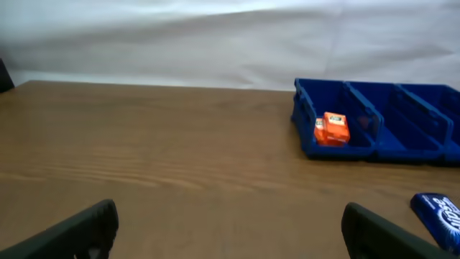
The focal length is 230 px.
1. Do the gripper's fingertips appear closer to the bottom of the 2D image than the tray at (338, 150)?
Yes.
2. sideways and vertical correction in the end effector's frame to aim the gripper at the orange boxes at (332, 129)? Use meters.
Right by 0.155 m / down by 0.091 m.
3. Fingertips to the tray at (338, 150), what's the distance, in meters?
0.316 m.
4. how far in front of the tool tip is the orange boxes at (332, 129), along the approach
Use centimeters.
27.4 cm.
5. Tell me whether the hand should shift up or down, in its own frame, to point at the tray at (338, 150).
Down.
